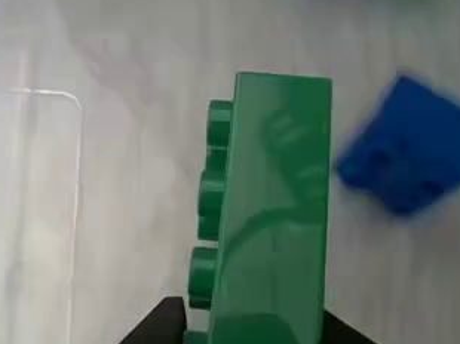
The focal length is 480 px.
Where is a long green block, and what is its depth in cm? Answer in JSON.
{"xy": [267, 242], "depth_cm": 8.8}
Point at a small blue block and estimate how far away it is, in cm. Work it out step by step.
Pixel: (416, 144)
Edges: (384, 205), (449, 99)
Apparent size = sqrt((449 - 384)**2 + (205 - 99)**2) = 124 px
Actual size ~ 3.5 cm
Depth = focal length * actual size / apparent size = 480 * 3.5 / 124 = 13.5 cm
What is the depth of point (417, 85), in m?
0.134
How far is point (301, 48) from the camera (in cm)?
17.5
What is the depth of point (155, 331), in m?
0.085
